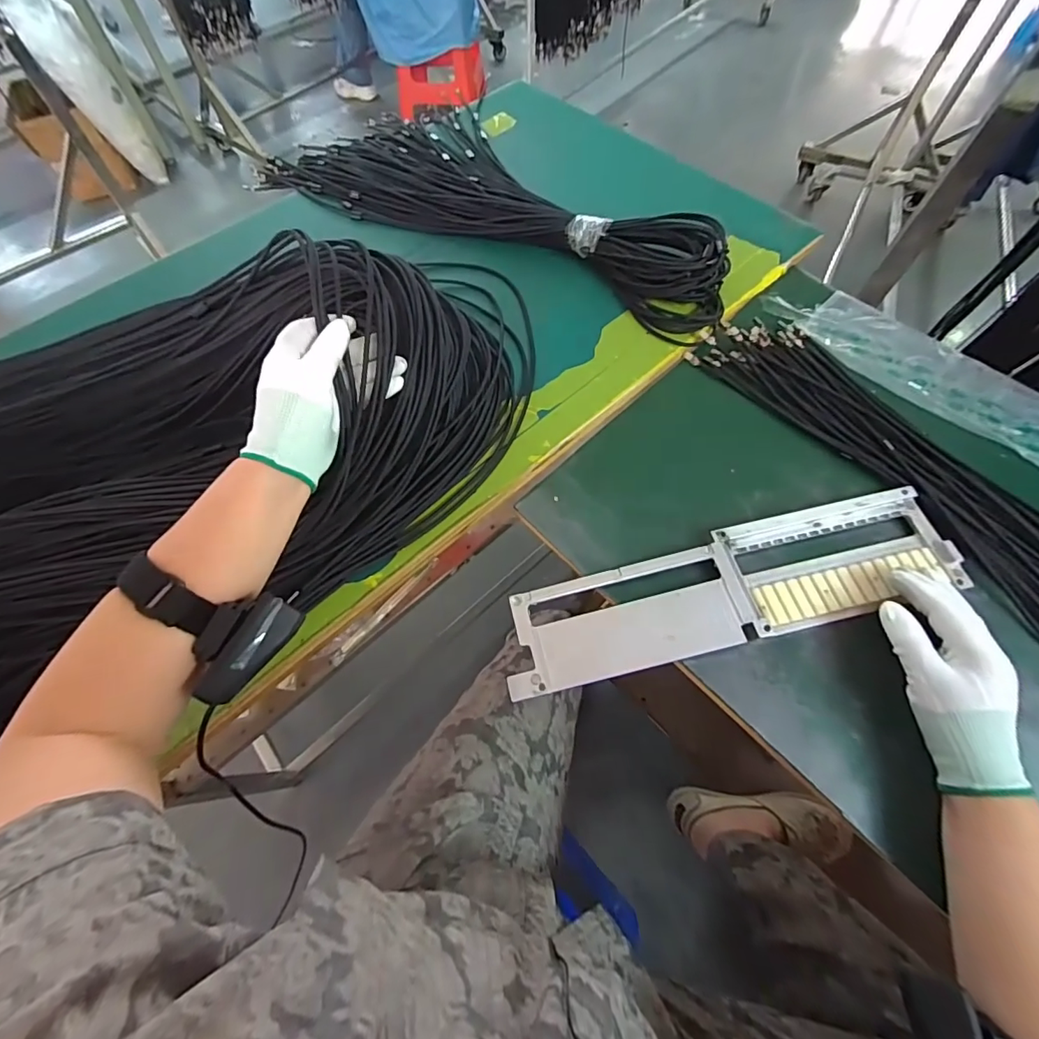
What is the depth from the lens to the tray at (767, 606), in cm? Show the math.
Opposite edges: (509, 676), (964, 562)
Actual size across the line of sight ≈ 41.8 cm
Size in pixels = √((964 - 509)² + (676 - 562)²) = 469 px
Focal length ≈ 500 px
Depth = focal length · actual size / size in pixels = 500 · 41.8 / 469 = 44.6 cm
